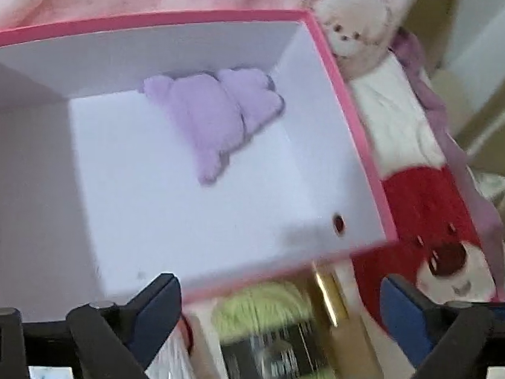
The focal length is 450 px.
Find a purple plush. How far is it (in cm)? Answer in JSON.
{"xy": [216, 110], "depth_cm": 38.0}
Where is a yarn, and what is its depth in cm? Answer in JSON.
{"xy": [263, 307], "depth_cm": 30.7}
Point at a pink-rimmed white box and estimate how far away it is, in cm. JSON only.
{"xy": [82, 198], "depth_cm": 34.5}
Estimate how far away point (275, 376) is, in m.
0.284
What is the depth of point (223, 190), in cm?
39.0
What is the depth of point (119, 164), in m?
0.365
